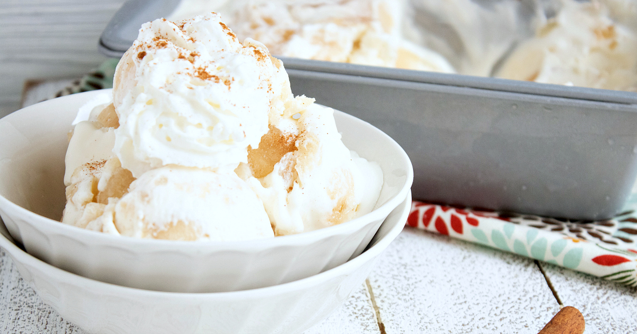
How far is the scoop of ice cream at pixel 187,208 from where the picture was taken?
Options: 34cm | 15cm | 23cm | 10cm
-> 23cm
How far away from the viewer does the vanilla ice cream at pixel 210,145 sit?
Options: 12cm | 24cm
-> 24cm
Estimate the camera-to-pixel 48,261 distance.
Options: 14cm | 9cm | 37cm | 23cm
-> 23cm
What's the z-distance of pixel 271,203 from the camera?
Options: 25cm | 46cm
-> 25cm
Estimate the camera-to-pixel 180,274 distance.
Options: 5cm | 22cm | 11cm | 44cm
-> 22cm
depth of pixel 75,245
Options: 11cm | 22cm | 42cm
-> 22cm
